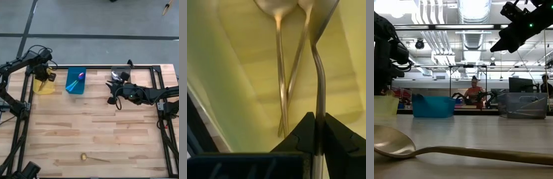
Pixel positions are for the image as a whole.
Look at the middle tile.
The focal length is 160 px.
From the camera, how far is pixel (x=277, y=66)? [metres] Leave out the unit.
0.168
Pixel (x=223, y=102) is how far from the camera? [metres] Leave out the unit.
0.182
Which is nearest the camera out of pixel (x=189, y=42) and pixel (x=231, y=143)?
pixel (x=189, y=42)
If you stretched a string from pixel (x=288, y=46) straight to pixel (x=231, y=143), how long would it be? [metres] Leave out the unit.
0.129
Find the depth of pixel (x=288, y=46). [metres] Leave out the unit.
0.158
